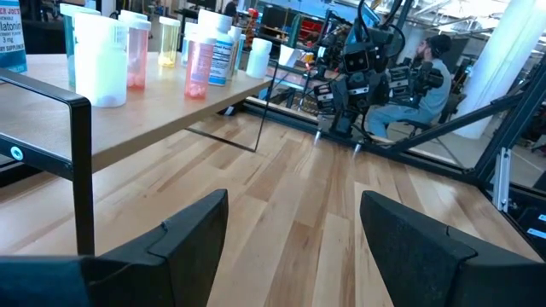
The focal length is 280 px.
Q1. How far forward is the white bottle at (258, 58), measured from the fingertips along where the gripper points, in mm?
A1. 390 millimeters along the approach axis.

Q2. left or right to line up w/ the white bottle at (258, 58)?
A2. I'd say left.

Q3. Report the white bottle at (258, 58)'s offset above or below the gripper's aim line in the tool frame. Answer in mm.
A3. The gripper should go 51 millimeters up.

